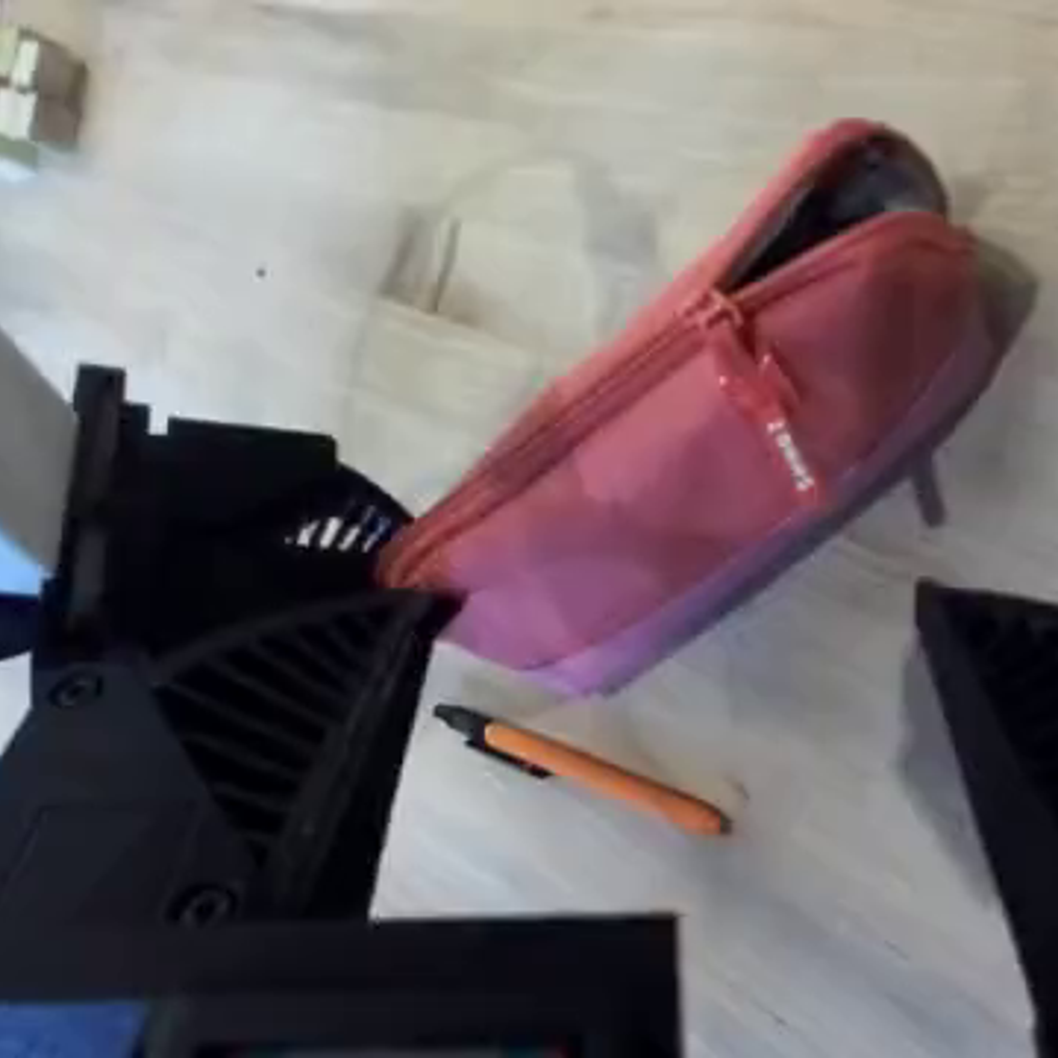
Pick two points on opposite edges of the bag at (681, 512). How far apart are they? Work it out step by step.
True span ≈ 20.6 cm
Edge pixels: (515, 669), (975, 235)
Span in the image = √((975 - 515)² + (669 - 235)²) = 632 px
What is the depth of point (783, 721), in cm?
37.0
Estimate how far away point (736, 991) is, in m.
0.369
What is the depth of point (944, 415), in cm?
34.1
